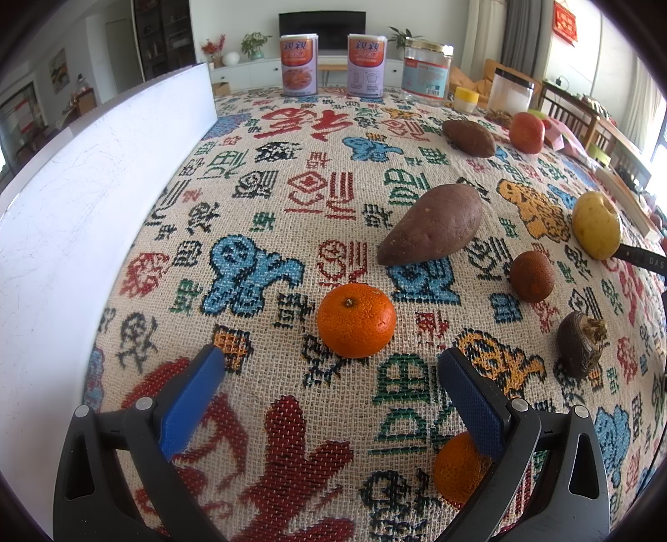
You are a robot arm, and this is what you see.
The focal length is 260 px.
Measuring in pixels up from the bottom edge of the photo, is the brown round fruit at 532,276 at a greater height than the red apple?
no

After a 90-degree counterclockwise rotation of the image, is the red apple positioned above or below the mandarin at 355,320?
above

Which direction, right or left, would a camera pan that heads away from the red apple?
left

